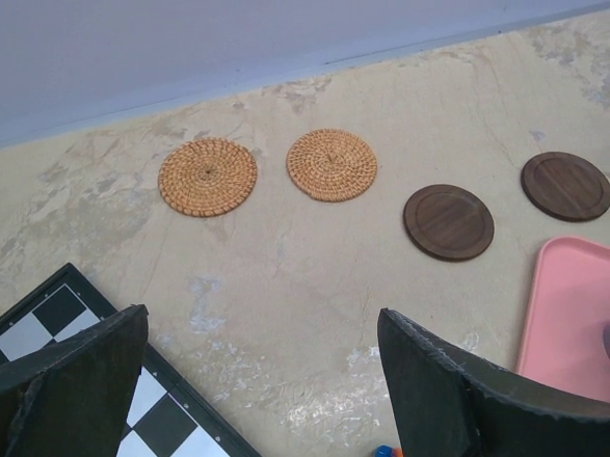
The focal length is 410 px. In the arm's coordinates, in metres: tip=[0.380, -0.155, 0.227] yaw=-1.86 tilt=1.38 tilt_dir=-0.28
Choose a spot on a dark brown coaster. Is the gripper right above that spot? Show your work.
Dark brown coaster: pixel (449, 223)
Where the gripper would land: (282, 414)
Offset right in the image ≈ 0.168 m
Offset up in the image ≈ 0.176 m
Image right, in the arm's axes = (cos(yaw), sin(yaw)) = (cos(-1.86), sin(-1.86)) = (-0.285, -0.958)
Image up, in the arm's axes = (-sin(yaw), cos(yaw)) = (0.958, -0.285)
Move = offset right * image right + offset up * image up = 0.168 * (-0.285, -0.958) + 0.176 * (0.958, -0.285) = (0.121, -0.211) m
Target = tip + move = (0.380, -0.155) + (0.121, -0.211) = (0.501, -0.366) m
Length of the move = sqrt(0.121^2 + (-0.211)^2) = 0.243 m
Lined up (within 0.02 m)? 0.243 >= 0.02, so no
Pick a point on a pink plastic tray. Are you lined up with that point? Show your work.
Pink plastic tray: pixel (562, 352)
Where the gripper would land: (282, 414)
Offset right in the image ≈ 0.243 m
Offset up in the image ≈ 0.046 m
Image right, in the arm's axes = (cos(yaw), sin(yaw)) = (cos(-1.86), sin(-1.86)) = (-0.285, -0.958)
Image up, in the arm's axes = (-sin(yaw), cos(yaw)) = (0.958, -0.285)
Move = offset right * image right + offset up * image up = 0.243 * (-0.285, -0.958) + 0.046 * (0.958, -0.285) = (-0.025, -0.246) m
Target = tip + move = (0.380, -0.155) + (-0.025, -0.246) = (0.355, -0.401) m
Length of the move = sqrt((-0.025)^2 + (-0.246)^2) = 0.247 m
Lined up (within 0.02 m)? 0.247 >= 0.02, so no
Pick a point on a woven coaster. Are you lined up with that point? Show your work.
Woven coaster: pixel (332, 165)
Where the gripper would land: (282, 414)
Offset right in the image ≈ 0.055 m
Offset up in the image ≈ 0.253 m
Image right, in the arm's axes = (cos(yaw), sin(yaw)) = (cos(-1.86), sin(-1.86)) = (-0.285, -0.958)
Image up, in the arm's axes = (-sin(yaw), cos(yaw)) = (0.958, -0.285)
Move = offset right * image right + offset up * image up = 0.055 * (-0.285, -0.958) + 0.253 * (0.958, -0.285) = (0.227, -0.125) m
Target = tip + move = (0.380, -0.155) + (0.227, -0.125) = (0.607, -0.280) m
Length of the move = sqrt(0.227^2 + (-0.125)^2) = 0.259 m
Lined up (within 0.02 m)? 0.259 >= 0.02, so no
